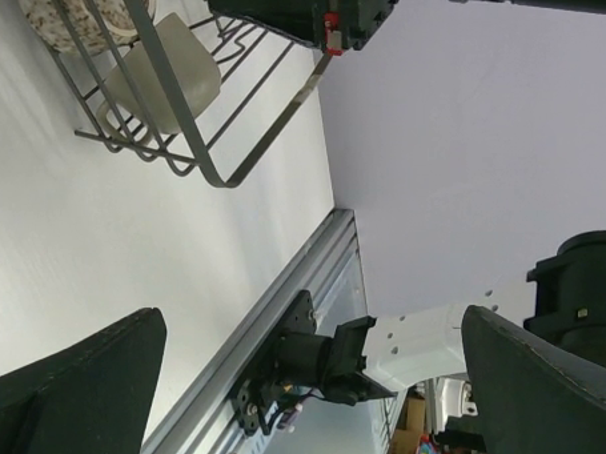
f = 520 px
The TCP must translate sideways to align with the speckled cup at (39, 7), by 149 mm to the left.
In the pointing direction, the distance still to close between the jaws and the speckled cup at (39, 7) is 200 mm.
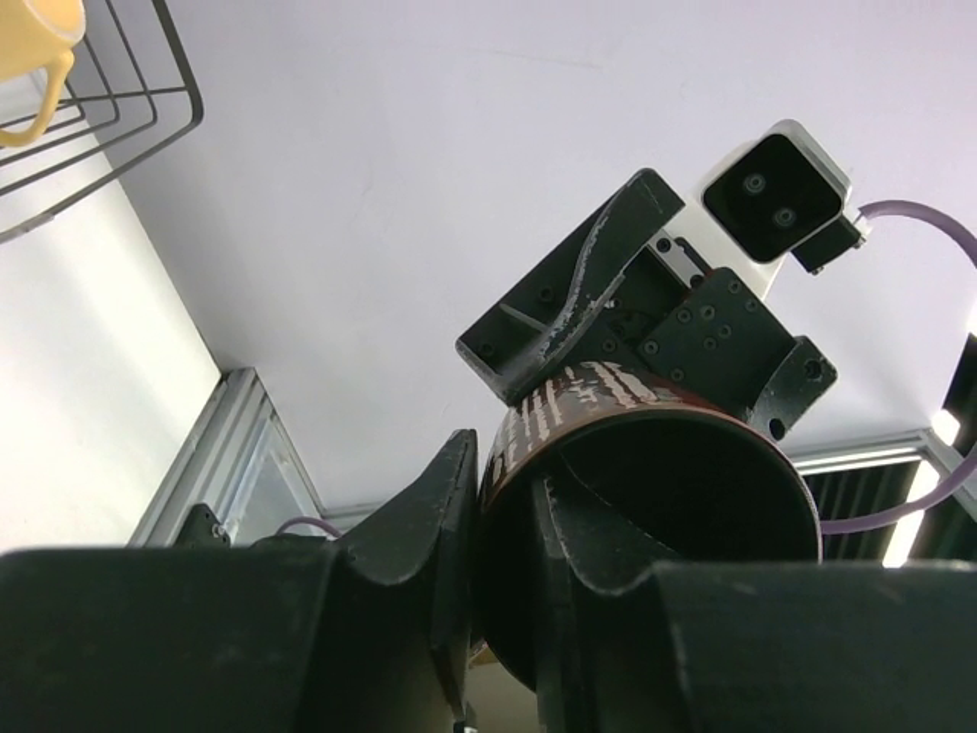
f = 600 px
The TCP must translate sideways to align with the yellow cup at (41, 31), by 250 mm to the left.
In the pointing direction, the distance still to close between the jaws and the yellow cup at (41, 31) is 262 mm.
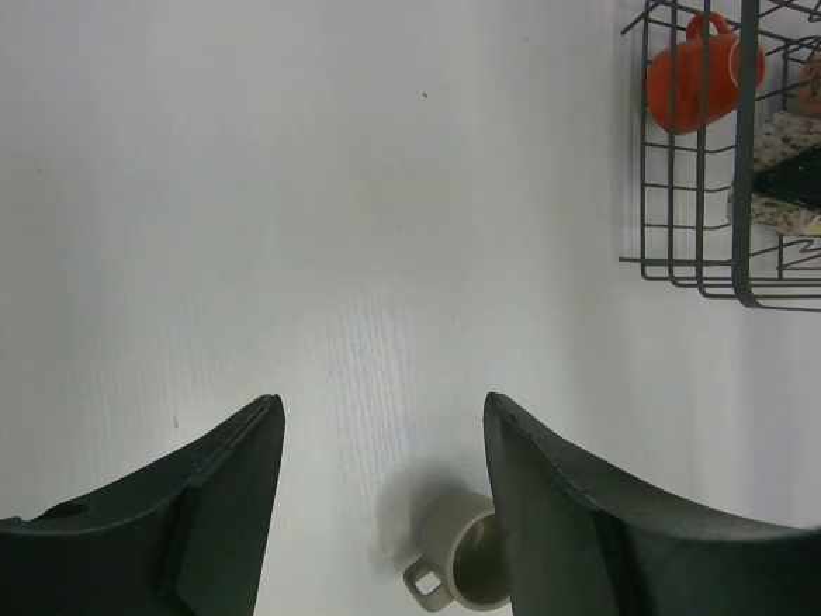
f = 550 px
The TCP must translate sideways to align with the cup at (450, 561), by 42 mm to the right.
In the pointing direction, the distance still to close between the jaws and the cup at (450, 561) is 28 mm.
